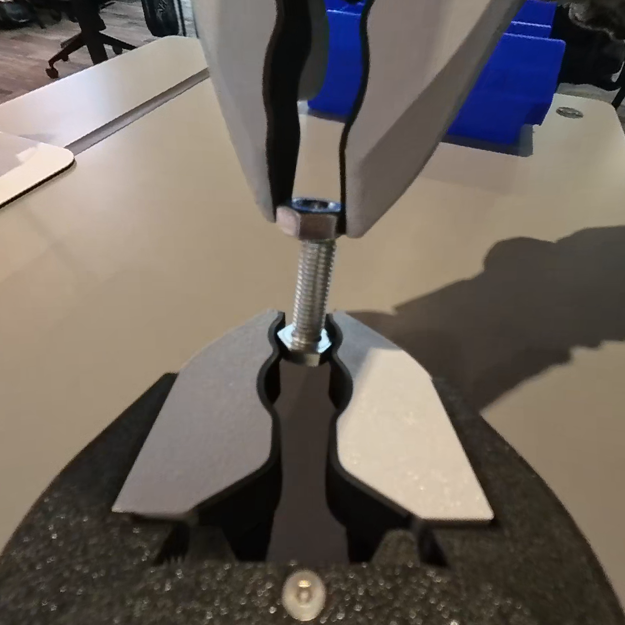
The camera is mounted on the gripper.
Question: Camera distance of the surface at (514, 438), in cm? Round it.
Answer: roughly 20 cm

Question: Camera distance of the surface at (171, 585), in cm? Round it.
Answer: roughly 5 cm

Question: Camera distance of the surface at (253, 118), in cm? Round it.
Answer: roughly 9 cm

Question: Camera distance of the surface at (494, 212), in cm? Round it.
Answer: roughly 36 cm

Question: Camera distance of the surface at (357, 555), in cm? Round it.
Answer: roughly 16 cm

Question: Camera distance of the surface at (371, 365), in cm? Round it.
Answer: roughly 10 cm

